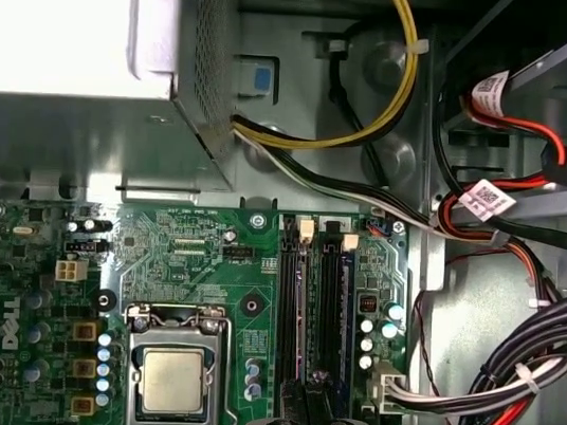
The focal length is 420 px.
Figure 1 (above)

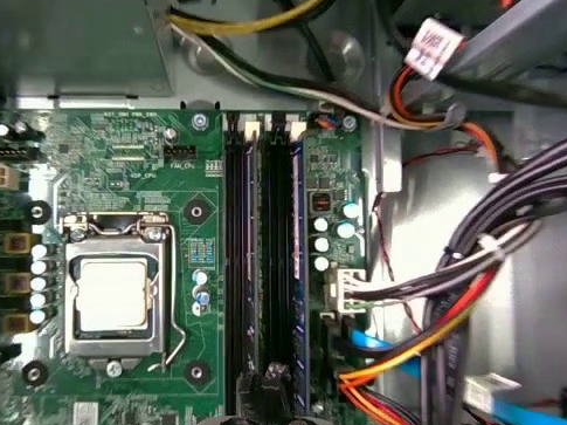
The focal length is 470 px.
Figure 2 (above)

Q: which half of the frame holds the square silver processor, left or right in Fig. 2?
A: Left
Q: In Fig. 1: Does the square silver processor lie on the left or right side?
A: Left
